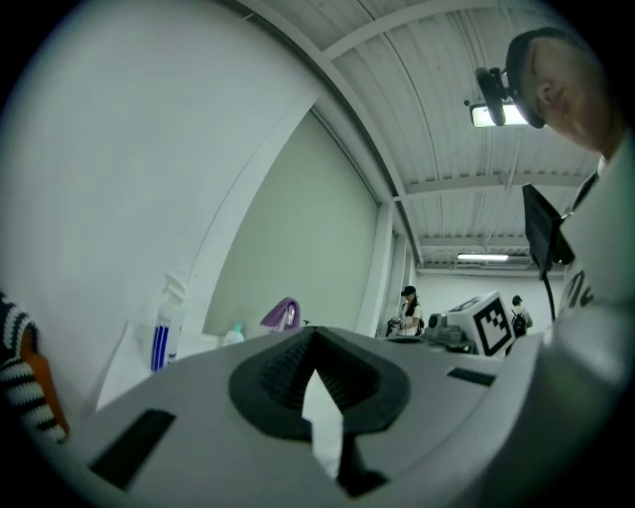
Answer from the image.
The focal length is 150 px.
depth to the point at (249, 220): 29.0 inches
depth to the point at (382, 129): 50.1 inches
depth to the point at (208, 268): 17.9 inches
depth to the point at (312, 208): 41.8 inches
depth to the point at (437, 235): 108.0 inches
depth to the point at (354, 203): 60.0 inches
